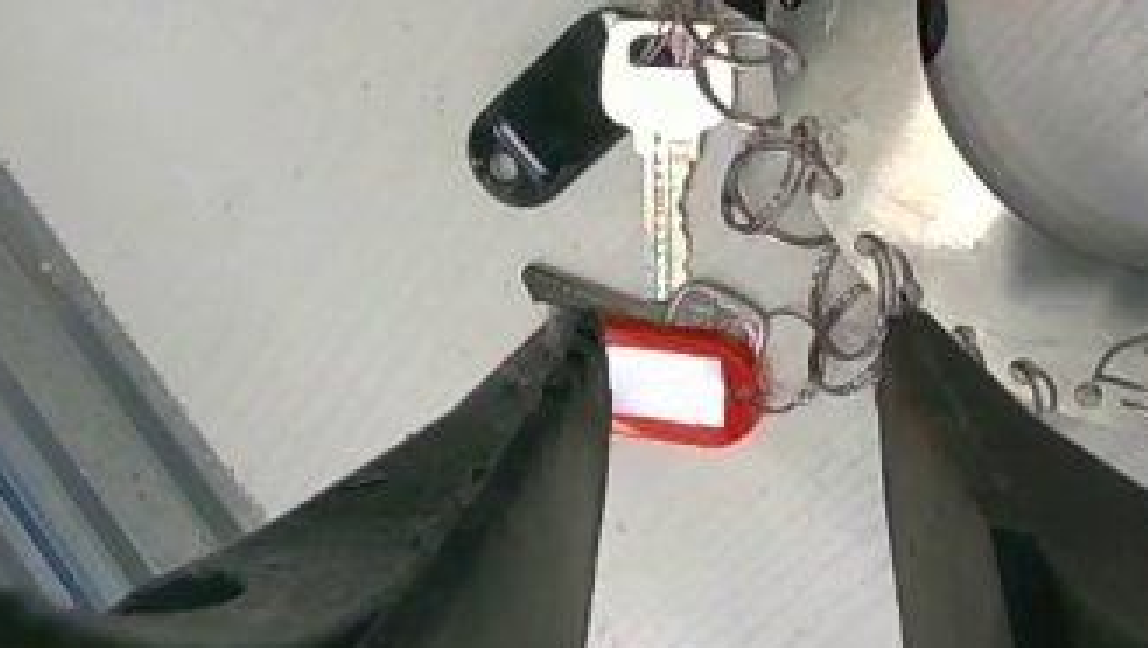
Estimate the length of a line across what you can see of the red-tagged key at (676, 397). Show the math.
True size ≈ 2.3 cm
Edges: (670, 442), (688, 324)
Size in the image = √((688 − 670)² + (442 − 324)²) = 119 px
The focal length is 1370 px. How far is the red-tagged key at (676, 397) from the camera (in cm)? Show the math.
Distance = focal length × true size ÷ size in the image = 1370 × 2.3 ÷ 119 = 26.5 cm
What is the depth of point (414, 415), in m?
0.286
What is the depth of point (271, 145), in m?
0.297
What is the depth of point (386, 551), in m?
0.081
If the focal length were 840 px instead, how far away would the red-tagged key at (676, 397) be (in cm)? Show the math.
Distance = focal length × true size ÷ size in the image = 840 × 2.3 ÷ 119 = 16.2 cm
